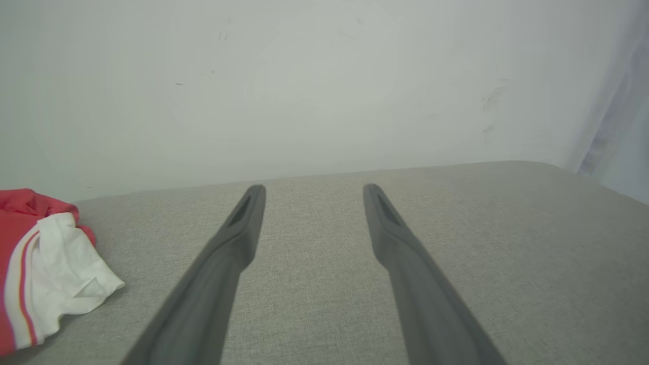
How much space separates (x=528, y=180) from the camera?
1.543 feet

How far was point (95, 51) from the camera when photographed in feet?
1.57

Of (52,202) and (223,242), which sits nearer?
(223,242)

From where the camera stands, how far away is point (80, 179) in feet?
1.91

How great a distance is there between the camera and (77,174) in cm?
57.4

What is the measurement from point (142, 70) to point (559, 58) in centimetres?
111.7

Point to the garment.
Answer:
[35, 274]

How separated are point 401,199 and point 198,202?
12.88 inches

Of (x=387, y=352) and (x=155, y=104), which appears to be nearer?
(x=387, y=352)

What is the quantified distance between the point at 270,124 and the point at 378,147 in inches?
12.10

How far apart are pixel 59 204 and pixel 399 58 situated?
2.316 ft

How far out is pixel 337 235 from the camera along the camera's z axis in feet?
1.02

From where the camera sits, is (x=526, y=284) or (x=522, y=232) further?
(x=522, y=232)

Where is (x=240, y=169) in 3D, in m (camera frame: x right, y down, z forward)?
(-0.217, -0.012, 0.651)

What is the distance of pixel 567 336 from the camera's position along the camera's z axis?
0.653 feet

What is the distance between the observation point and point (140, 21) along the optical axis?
1.564ft

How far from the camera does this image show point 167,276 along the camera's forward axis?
0.25m

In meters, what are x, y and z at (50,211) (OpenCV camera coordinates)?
(-0.348, 0.049, 0.296)
